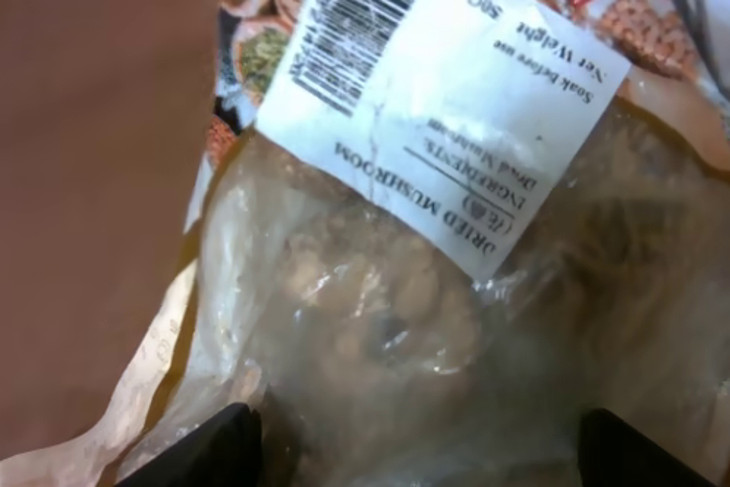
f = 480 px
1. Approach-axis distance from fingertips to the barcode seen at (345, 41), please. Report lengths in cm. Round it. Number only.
4
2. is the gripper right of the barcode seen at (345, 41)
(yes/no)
yes
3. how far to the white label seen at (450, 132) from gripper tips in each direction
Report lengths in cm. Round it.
right: 0, up: 6 and forward: 2
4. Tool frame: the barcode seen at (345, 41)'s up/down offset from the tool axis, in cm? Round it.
up: 7
